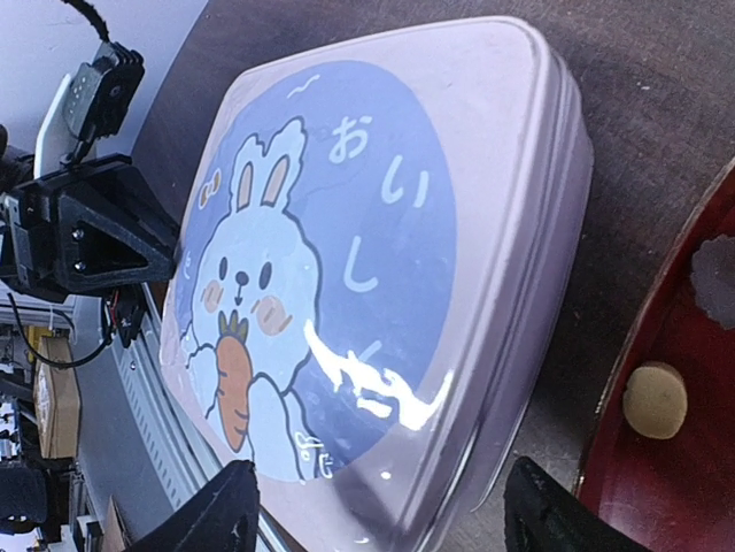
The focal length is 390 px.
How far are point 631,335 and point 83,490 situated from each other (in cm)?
85.0

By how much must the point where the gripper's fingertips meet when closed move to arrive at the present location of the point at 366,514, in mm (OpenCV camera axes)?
(-3, 12, 1)

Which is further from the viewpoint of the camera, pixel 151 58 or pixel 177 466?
pixel 151 58

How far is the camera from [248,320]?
0.136m

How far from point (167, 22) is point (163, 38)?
24mm

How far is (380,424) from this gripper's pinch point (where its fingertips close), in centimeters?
1.6

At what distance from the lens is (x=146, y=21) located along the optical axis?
0.401 metres

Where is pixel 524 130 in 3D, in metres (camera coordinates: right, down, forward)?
(0.035, -0.033, 0.083)

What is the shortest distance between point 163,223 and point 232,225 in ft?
0.277

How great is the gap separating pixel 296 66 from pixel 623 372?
170 millimetres

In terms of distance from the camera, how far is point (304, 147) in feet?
0.430

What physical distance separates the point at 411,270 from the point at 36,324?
0.764m

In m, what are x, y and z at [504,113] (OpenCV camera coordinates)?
(0.032, -0.039, 0.086)

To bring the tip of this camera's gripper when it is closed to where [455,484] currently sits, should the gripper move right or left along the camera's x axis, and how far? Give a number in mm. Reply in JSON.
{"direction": "right", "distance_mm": 20}

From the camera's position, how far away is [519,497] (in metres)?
0.077

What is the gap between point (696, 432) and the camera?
3.81 inches

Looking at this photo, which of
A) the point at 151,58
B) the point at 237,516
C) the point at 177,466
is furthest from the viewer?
the point at 151,58

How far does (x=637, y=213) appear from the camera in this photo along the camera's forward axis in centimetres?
12.3

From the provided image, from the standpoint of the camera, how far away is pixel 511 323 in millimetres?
88

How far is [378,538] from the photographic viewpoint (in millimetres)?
90

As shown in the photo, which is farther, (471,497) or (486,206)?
(471,497)

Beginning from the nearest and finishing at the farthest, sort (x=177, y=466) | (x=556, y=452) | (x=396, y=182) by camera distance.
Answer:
(x=396, y=182), (x=556, y=452), (x=177, y=466)

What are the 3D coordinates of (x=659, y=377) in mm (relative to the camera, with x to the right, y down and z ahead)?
(90, 33, 97)

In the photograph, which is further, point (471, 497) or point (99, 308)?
point (99, 308)

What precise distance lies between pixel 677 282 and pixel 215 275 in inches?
6.94

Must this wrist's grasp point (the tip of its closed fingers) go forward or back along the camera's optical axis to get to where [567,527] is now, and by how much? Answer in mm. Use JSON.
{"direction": "back", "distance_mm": 36}

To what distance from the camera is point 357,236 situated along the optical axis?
108 millimetres
